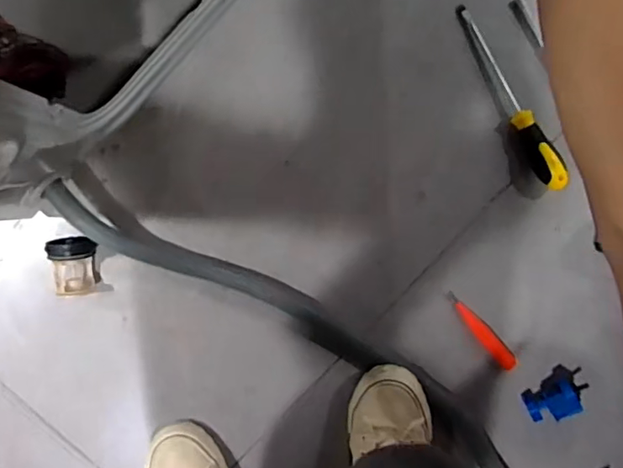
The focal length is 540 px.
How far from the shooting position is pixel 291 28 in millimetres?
612

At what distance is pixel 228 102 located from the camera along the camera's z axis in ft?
2.074

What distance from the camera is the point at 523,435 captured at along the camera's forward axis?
0.688 metres

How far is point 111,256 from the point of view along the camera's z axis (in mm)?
637

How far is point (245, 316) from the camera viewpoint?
25.24 inches

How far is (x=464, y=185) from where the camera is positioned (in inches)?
26.27

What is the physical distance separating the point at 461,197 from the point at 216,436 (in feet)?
1.391

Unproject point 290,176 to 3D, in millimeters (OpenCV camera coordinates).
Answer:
(-26, -71, 655)

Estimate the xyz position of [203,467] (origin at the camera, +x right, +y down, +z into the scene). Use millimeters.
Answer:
(-127, 274, 627)

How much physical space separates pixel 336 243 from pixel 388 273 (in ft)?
0.243

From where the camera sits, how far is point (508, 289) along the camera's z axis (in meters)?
0.680

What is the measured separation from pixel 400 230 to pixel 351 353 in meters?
0.164

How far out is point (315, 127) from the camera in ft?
2.129

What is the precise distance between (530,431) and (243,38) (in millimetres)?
595

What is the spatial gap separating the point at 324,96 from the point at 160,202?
9.24 inches

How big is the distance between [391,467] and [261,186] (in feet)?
1.327

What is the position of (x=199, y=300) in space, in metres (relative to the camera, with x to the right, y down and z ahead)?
(-0.135, 0.080, 0.642)

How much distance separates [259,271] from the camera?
2.136 ft
